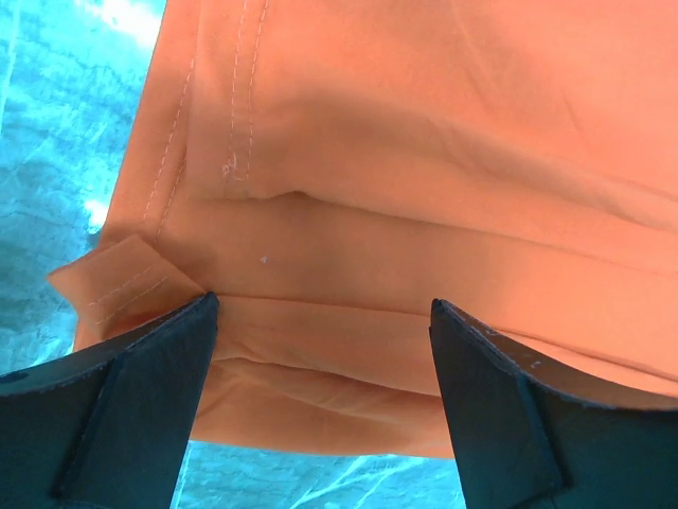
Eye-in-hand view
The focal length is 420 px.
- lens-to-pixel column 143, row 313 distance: 14 cm
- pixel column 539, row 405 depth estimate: 7 cm
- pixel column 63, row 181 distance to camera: 13 cm
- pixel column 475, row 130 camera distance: 15 cm
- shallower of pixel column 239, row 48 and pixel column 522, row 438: pixel column 522, row 438
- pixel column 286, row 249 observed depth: 15 cm
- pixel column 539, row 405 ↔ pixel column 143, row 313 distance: 12 cm
